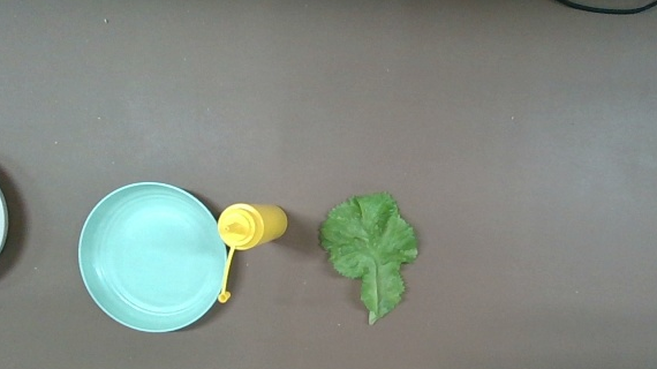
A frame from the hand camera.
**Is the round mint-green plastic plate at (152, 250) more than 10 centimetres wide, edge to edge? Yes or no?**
yes

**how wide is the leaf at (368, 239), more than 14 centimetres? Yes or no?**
no

